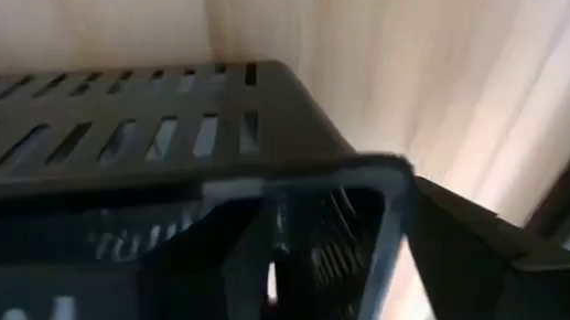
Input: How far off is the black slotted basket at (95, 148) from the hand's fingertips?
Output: 2.7 inches.
